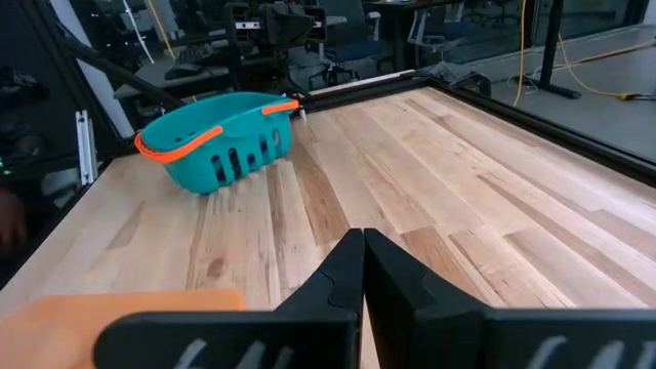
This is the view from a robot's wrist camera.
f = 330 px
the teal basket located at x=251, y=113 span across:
21 centimeters.
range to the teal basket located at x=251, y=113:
48 centimeters.
